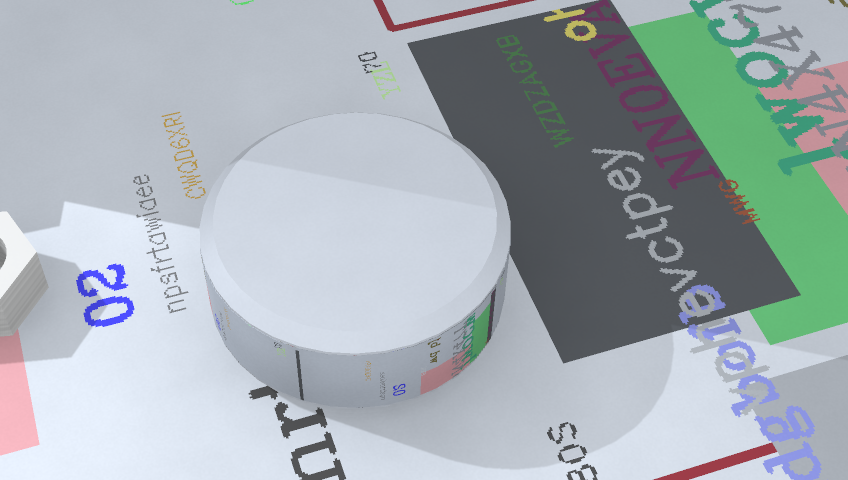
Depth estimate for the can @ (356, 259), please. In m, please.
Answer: Estimated at 0.348 metres.
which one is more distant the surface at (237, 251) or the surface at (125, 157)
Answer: The surface at (125, 157) is the more distant one.
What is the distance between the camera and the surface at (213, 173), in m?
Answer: It's 0.413 metres away.
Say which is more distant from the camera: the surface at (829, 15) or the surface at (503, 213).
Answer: The surface at (829, 15) is deeper.
